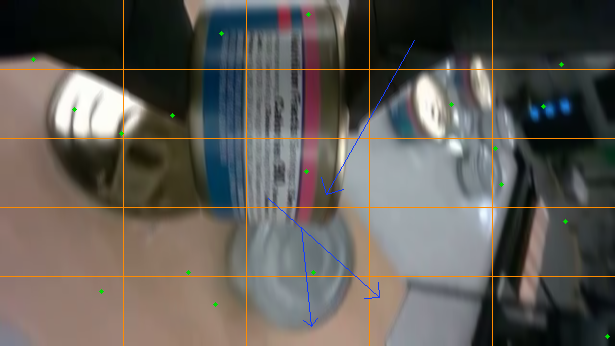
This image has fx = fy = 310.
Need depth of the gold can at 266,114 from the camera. 7.9 cm
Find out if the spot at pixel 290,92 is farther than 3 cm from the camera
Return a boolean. True
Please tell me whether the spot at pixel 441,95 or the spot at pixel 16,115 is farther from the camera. The spot at pixel 441,95
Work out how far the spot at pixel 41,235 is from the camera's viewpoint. 15.0 cm
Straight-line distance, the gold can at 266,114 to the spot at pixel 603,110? 405.3 cm
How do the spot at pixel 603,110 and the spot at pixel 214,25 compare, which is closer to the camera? The spot at pixel 214,25
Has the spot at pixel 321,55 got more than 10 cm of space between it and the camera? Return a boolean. False
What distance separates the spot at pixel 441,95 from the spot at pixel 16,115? 42.4 cm
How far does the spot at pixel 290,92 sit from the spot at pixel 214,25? 2.9 cm
